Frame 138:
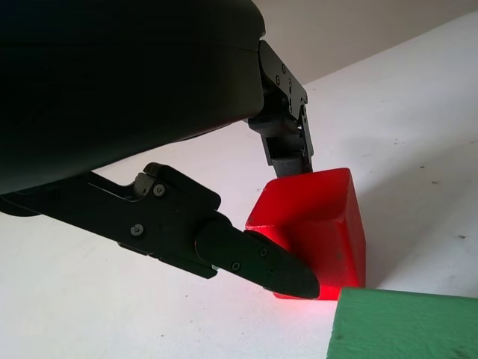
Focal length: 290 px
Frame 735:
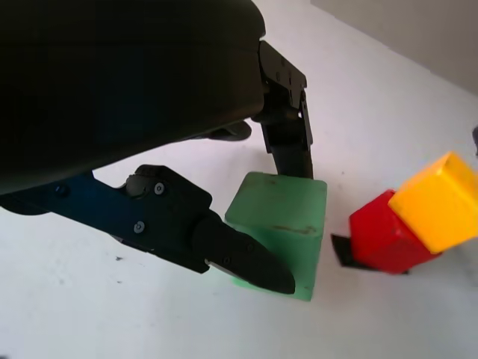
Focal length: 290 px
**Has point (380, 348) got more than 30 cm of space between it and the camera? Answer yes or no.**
no

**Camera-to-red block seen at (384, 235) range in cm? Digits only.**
22.6

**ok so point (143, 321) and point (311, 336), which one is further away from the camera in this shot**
point (311, 336)

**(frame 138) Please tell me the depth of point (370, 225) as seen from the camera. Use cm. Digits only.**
19.6

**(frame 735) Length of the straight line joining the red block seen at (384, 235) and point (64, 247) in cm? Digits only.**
22.0

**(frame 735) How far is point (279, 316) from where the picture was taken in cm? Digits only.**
19.2

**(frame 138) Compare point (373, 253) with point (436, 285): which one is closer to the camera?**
point (436, 285)

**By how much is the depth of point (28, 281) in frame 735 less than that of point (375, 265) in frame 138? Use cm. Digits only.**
2.4

